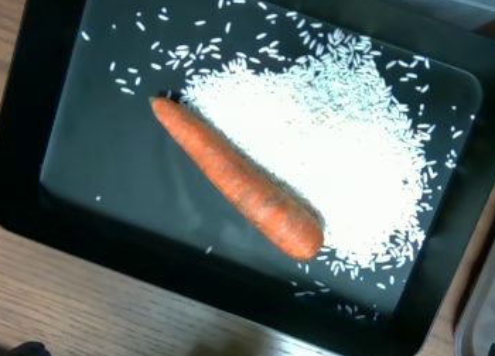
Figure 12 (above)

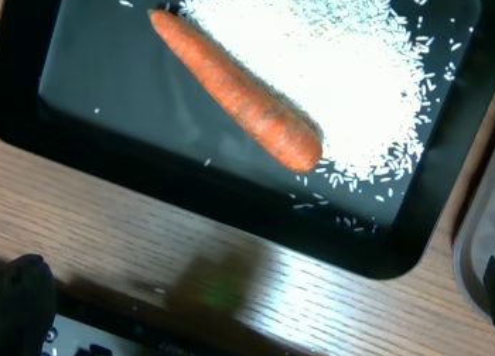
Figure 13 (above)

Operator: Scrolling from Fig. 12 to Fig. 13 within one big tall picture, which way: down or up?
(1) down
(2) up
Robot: (1)
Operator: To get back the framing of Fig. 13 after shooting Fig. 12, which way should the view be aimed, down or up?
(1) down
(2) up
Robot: (1)
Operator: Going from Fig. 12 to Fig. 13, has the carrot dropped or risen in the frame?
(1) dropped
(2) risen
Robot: (2)
